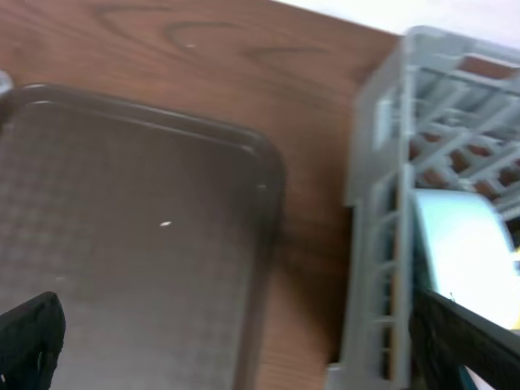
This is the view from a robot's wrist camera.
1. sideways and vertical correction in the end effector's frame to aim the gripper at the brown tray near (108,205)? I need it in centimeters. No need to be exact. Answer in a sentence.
Move the gripper 12 centimetres left and 8 centimetres down.
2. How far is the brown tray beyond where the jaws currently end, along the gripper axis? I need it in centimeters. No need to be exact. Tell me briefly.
22 centimetres forward.
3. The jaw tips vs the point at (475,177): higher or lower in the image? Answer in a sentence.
The jaw tips are lower in the image.
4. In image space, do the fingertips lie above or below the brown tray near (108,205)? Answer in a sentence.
In the photo, the fingertips are below the brown tray near (108,205).
